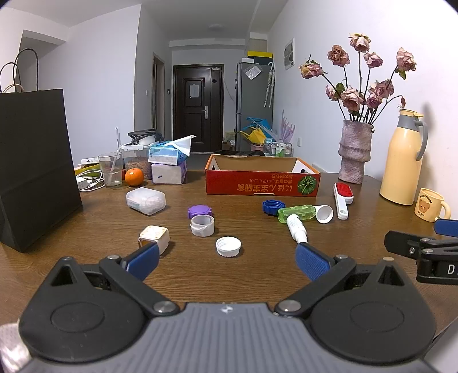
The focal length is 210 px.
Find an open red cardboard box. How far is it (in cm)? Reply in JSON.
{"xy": [262, 184], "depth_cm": 58.4}
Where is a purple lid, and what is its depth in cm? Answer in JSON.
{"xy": [200, 211], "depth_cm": 45.8}
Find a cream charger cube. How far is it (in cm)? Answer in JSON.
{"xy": [155, 236], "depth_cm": 33.5}
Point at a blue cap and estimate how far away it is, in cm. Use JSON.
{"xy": [273, 206], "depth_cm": 50.3}
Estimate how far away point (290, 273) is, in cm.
30.3
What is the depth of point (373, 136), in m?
0.906
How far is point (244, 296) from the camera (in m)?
0.262
